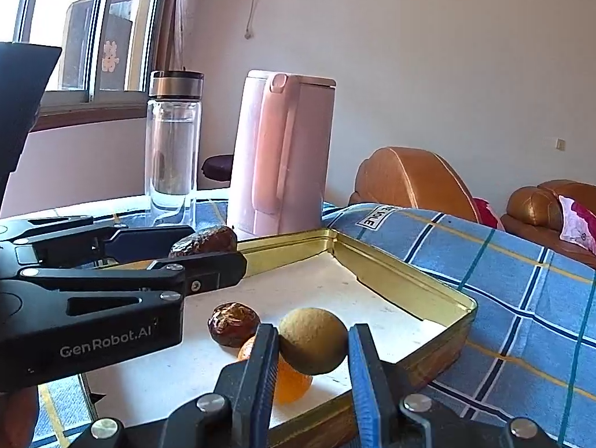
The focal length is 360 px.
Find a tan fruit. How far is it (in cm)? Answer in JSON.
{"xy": [313, 341], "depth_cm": 11.9}
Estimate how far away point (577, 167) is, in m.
2.287
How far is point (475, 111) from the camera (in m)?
2.269
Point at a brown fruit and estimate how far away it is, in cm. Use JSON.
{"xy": [234, 323], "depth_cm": 25.5}
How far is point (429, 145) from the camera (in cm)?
239.4
